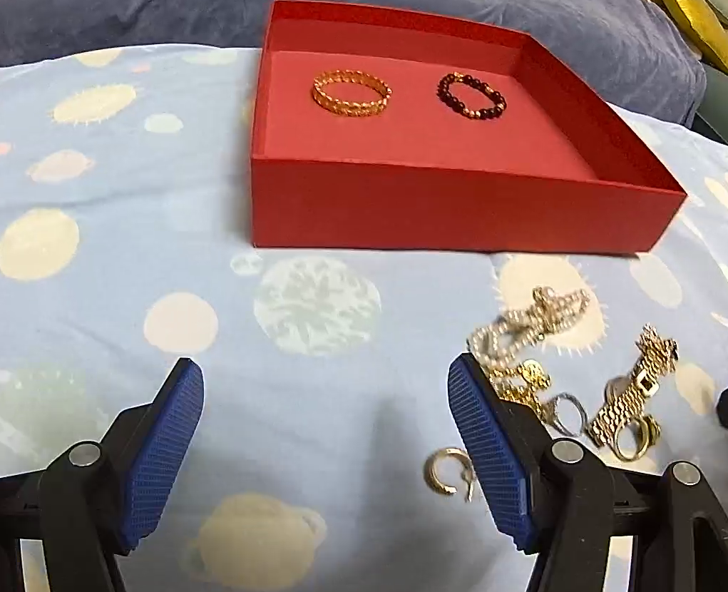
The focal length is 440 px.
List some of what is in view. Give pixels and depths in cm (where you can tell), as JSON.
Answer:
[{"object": "gold bracelet", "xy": [352, 94]}, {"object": "dark beaded bracelet", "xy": [472, 98]}, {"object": "pale chain", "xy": [529, 328]}, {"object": "gold watch band", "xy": [636, 389]}, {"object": "red box", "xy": [468, 203], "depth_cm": 18.7}]

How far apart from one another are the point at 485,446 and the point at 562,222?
15.2cm

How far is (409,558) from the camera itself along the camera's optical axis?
0.414 ft

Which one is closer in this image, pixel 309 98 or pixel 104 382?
pixel 104 382

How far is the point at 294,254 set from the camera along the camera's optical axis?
0.641 ft

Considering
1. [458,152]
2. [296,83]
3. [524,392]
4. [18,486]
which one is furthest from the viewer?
[296,83]

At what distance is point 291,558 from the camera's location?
4.72 inches

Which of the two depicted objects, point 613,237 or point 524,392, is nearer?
point 524,392

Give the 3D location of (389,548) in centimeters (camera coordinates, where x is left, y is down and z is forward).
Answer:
(-1.0, 8.2, 12.8)

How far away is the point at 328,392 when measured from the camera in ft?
0.522

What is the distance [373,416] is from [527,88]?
0.347 meters

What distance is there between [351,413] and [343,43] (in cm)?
31.7

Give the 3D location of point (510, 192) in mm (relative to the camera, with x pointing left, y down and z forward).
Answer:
(-66, -45, 185)

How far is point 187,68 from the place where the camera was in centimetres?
29.2

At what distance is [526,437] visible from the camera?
86mm

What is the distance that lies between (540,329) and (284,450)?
0.119 meters

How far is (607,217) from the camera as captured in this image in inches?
8.22

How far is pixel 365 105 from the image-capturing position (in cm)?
27.8
